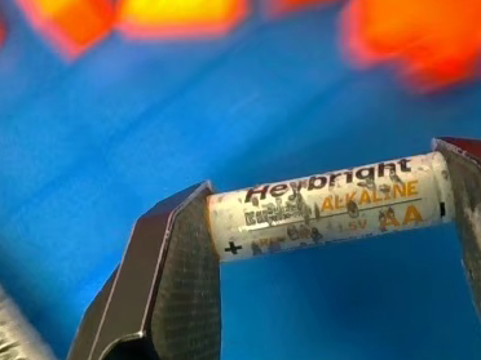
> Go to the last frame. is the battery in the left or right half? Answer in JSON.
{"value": "right"}
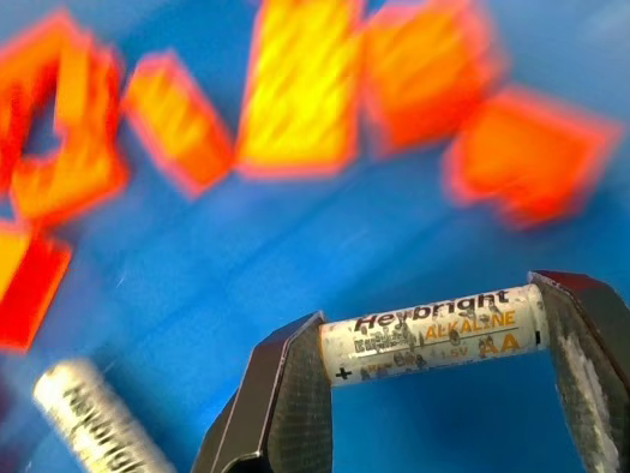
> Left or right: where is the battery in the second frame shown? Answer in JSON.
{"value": "right"}
